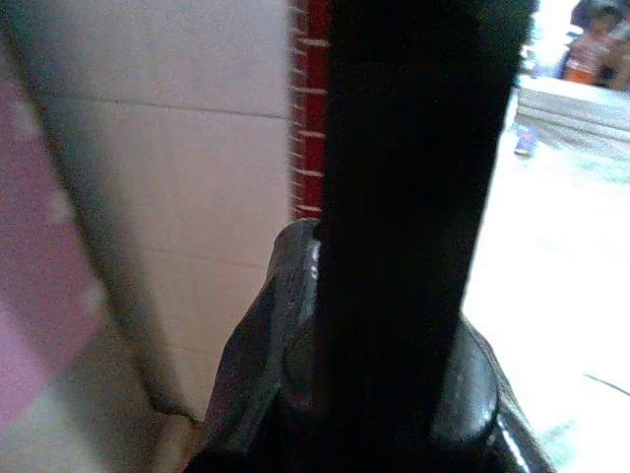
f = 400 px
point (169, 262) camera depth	671 mm
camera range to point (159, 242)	649 mm
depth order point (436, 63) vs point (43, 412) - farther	Point (43, 412)
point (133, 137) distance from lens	545 mm
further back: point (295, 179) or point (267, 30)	Point (295, 179)
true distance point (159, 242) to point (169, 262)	41 mm
